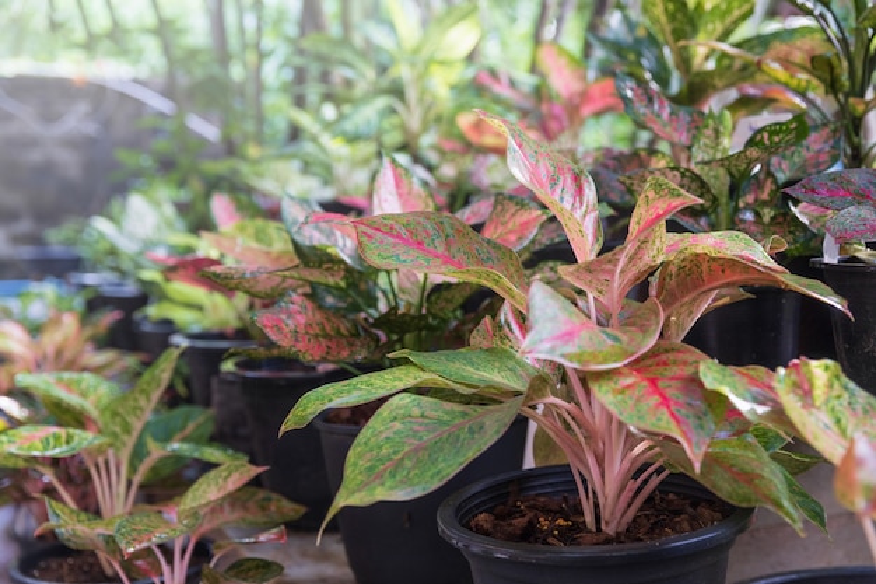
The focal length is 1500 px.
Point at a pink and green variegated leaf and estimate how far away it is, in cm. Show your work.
Position in the image: (417, 447)
Endpoints: (323, 523), (522, 398)
Apparent size = sqrt((522 - 323)^2 + (523 - 398)^2) = 235 px
Physical size: about 15.4 cm
Distance from the camera = focal length * physical size / apparent size = 1500 * 15.4 / 235 = 98.3 cm
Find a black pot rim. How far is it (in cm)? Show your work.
Position in the image: (575, 552)
Endpoints: (438, 518), (740, 532)
Apparent size = sqrt((740 - 438)^2 + (532 - 518)^2) = 302 px
Physical size: about 20.1 cm
Distance from the camera = focal length * physical size / apparent size = 1500 * 20.1 / 302 = 99.8 cm
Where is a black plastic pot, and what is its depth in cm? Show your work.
Position in the image: (291, 446)
Endpoints: (266, 359), (312, 528)
Apparent size = sqrt((312 - 266)^2 + (528 - 359)^2) = 175 px
Physical size: about 19.6 cm
Distance from the camera = focal length * physical size / apparent size = 1500 * 19.6 / 175 = 168.0 cm
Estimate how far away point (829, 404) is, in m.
0.903
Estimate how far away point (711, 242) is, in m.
1.001
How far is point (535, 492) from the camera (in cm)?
117.0
